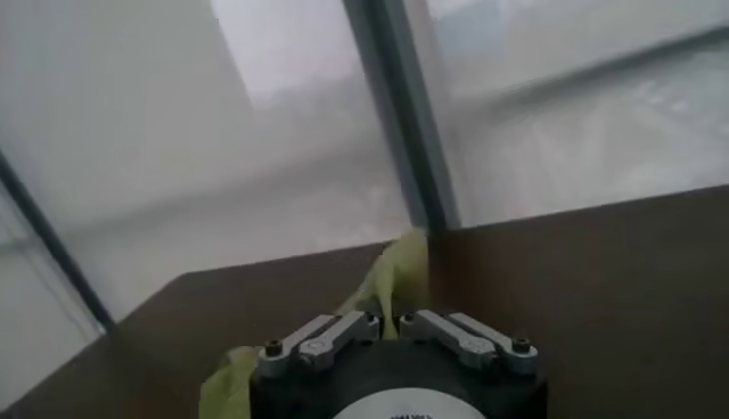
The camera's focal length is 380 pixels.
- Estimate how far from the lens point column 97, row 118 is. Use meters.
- 0.86 m
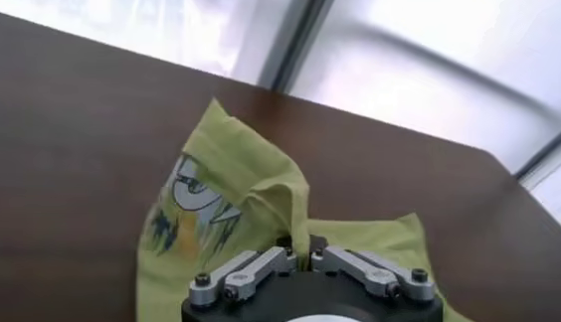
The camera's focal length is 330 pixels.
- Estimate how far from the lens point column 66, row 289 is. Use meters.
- 0.27 m
